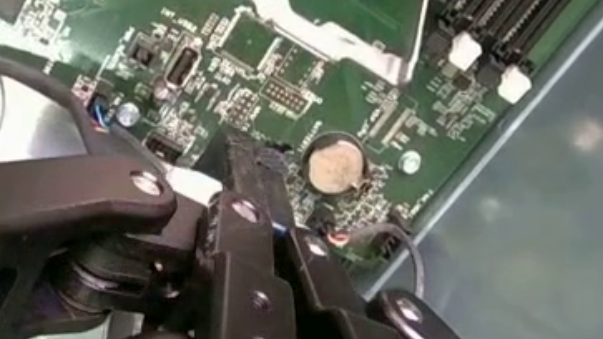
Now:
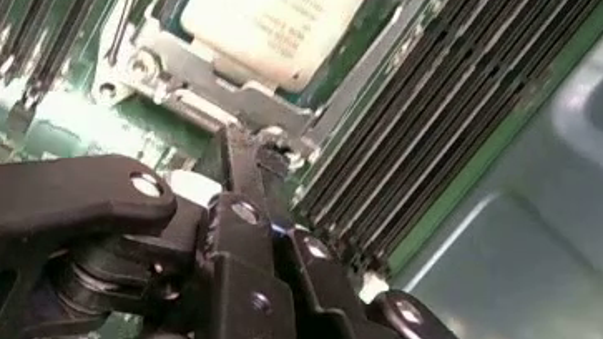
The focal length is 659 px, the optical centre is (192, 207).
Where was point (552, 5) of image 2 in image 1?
out of view
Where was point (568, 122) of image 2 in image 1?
out of view
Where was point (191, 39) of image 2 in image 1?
out of view
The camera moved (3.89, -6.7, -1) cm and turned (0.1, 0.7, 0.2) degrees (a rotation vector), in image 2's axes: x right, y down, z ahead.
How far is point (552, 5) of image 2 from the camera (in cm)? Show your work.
Match in image 1: out of view, so can't triangulate
Depth by eye ≈ 19.1 cm
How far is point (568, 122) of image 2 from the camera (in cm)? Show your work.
Match in image 1: out of view, so can't triangulate
Depth by eye ≈ 19.7 cm
